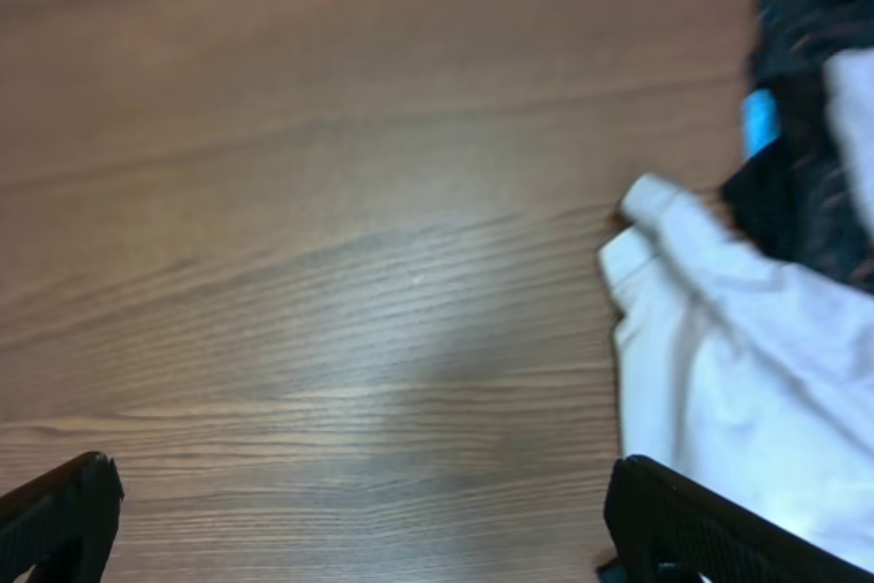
1. Can you tell me the distance from the gripper's fingers to the white garment near (750, 340)?
0.347 metres
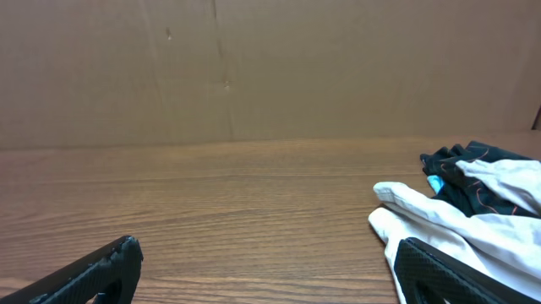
2. Can you tell me the distance from the gripper's fingers to the white garment near (510, 176)?
0.398 metres
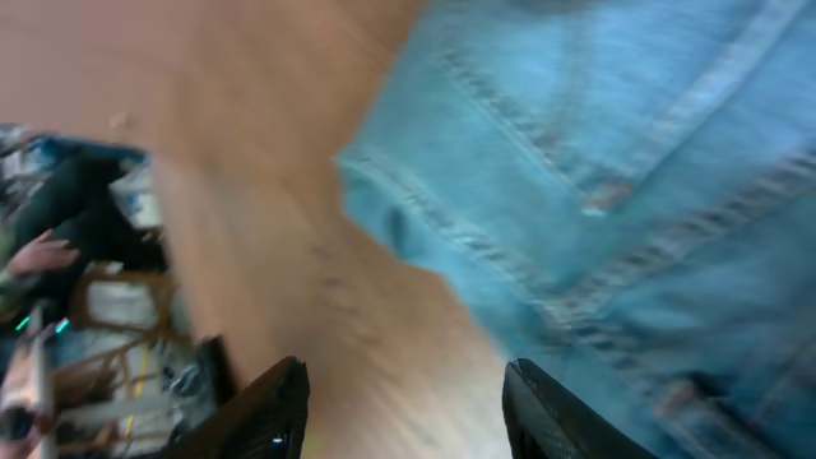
3. Can you tell me the distance from the gripper's fingers to the denim near (576, 161)?
0.176 metres
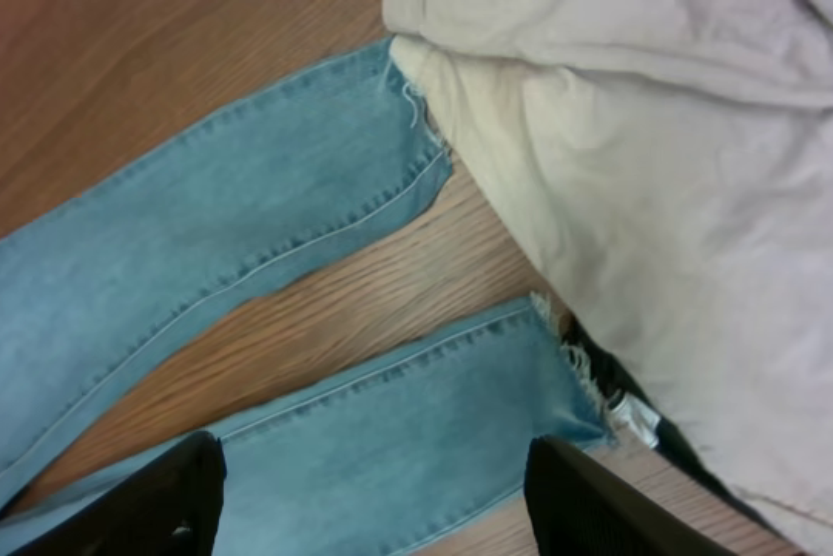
4. Can you tell me the distance from the gripper's fingers to the white garment near (653, 122)?
0.298 metres
